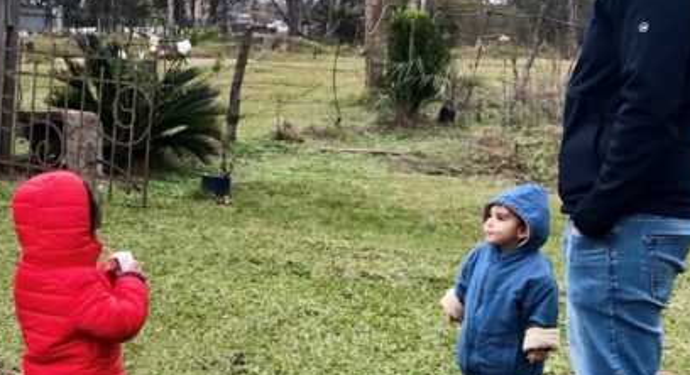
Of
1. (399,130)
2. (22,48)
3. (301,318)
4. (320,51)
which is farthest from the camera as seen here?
(320,51)

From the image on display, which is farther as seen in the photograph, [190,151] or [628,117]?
[190,151]

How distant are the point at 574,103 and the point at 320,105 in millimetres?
13974

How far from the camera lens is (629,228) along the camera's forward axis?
7.36 feet

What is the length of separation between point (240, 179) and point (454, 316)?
5721 millimetres

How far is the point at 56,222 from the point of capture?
2.11 metres

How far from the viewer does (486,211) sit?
3187 mm

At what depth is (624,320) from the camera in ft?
7.47

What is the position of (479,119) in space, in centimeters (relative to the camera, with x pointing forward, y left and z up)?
(1481, -194, 99)

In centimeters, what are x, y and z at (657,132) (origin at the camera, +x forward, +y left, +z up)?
(211, -63, 11)

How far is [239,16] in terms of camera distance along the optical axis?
4960cm

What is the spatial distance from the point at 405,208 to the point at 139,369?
4.39m

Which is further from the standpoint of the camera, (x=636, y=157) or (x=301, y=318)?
(x=301, y=318)

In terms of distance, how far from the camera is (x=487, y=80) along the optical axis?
1947 centimetres

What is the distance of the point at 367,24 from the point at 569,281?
587 inches

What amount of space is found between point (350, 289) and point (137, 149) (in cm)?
369

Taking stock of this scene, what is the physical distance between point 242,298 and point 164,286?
1.44 feet

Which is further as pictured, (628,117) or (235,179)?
(235,179)

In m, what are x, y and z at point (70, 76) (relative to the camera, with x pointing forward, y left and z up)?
(7.84, 2.20, 0.89)

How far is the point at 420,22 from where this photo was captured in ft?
43.8

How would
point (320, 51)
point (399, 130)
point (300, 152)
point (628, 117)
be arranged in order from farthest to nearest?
point (320, 51)
point (399, 130)
point (300, 152)
point (628, 117)

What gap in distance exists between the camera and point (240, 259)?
5735mm

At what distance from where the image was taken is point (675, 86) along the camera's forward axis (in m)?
2.12
